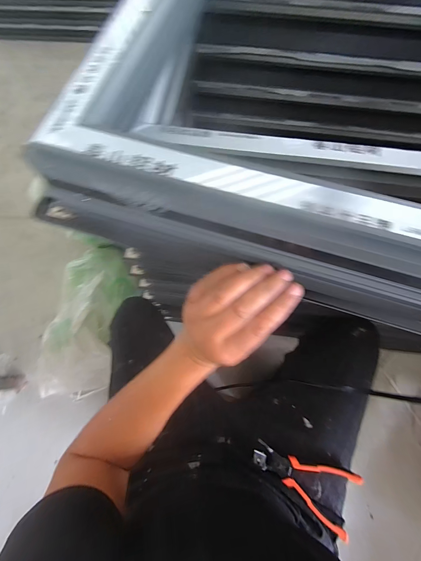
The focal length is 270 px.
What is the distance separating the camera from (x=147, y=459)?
44.6cm

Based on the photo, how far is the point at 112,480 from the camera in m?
0.295

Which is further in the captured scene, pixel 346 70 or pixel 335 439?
pixel 346 70

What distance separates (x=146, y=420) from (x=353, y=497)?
88.8 centimetres

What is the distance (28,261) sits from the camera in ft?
3.598

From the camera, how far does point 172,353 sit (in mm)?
316

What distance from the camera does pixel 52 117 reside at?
22.0cm

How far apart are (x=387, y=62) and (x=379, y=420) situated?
3.206 feet

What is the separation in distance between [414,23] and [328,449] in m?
0.771

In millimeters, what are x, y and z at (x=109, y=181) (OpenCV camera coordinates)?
(-80, -78, 214)

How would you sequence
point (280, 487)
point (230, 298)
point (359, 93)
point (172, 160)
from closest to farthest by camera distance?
point (172, 160) → point (230, 298) → point (280, 487) → point (359, 93)

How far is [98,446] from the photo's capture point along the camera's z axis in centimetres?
31.9

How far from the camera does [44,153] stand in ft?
0.713

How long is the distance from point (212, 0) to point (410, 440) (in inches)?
49.14

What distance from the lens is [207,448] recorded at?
18.55 inches

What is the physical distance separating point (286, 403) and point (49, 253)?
3.475ft

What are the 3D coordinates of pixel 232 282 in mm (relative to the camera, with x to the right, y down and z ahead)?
(19, 1, 229)

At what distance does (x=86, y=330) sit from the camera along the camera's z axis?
2.777 feet

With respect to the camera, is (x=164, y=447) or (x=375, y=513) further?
(x=375, y=513)

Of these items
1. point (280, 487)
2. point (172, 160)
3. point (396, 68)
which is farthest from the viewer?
point (396, 68)

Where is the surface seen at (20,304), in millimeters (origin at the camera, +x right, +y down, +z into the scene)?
(-756, 94, 1079)

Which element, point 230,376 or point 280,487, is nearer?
point 280,487

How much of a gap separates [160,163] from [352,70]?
656 millimetres
